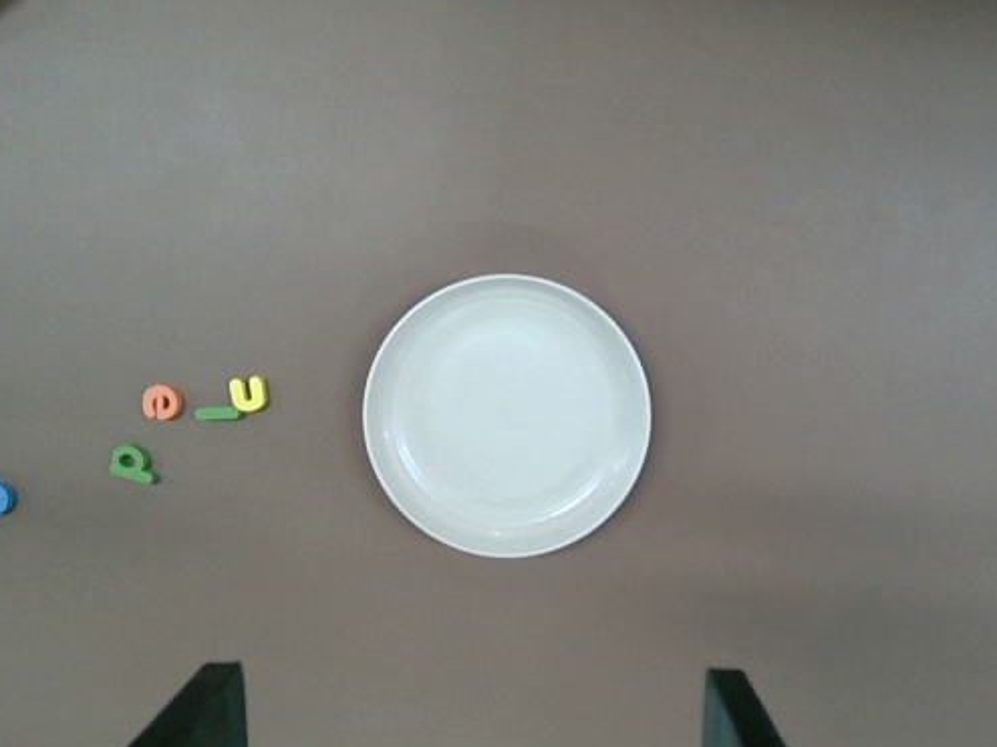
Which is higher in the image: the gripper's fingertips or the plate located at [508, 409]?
the plate located at [508, 409]

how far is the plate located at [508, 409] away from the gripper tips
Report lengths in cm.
40.1 centimetres

